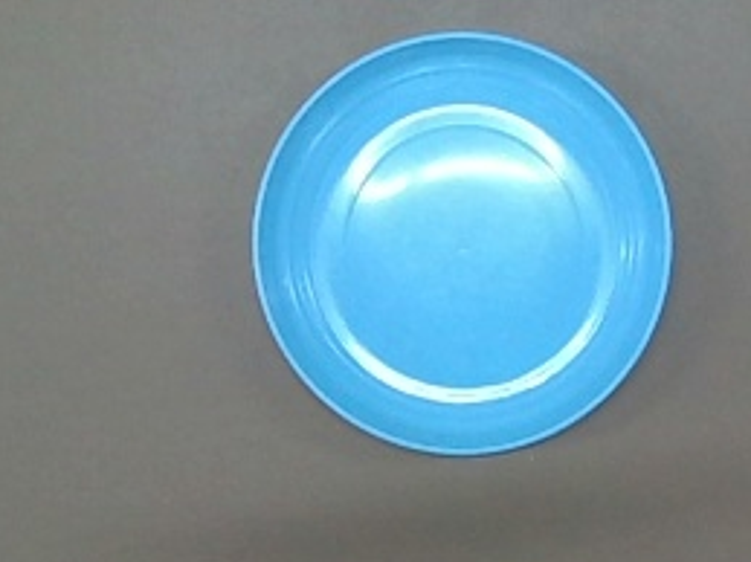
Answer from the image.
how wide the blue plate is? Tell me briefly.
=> 7.7 inches or so.
